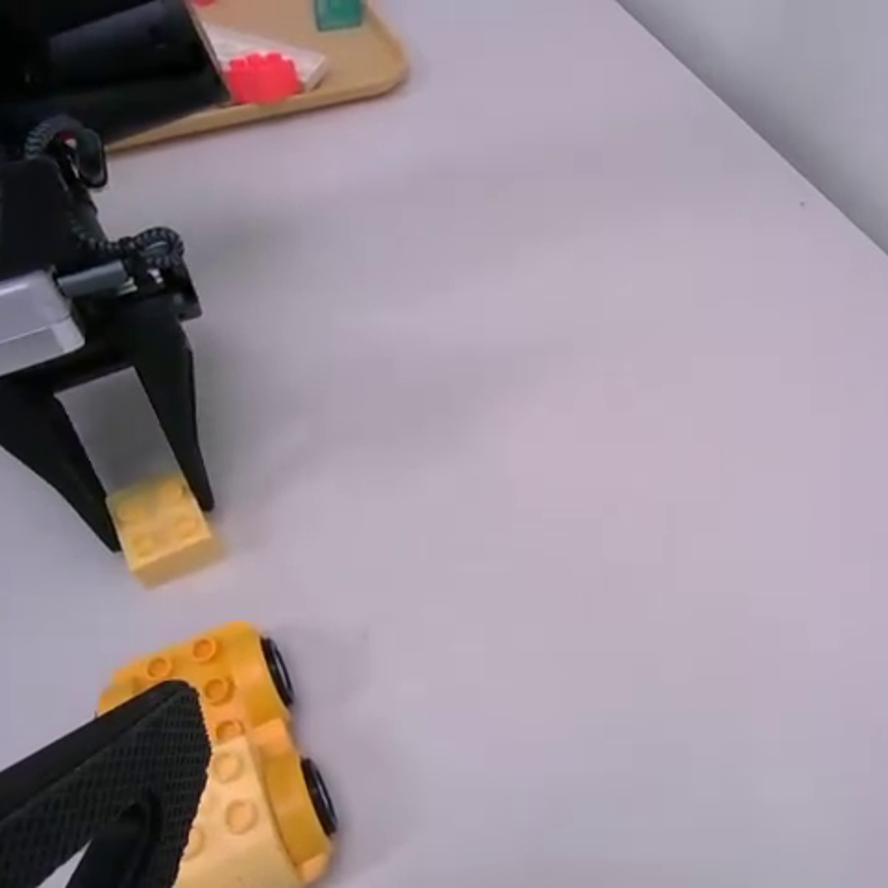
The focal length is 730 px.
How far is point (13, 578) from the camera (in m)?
0.293
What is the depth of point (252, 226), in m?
0.414
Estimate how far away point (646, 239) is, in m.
0.442
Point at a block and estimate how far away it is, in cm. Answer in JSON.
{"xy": [167, 537], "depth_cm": 28.7}
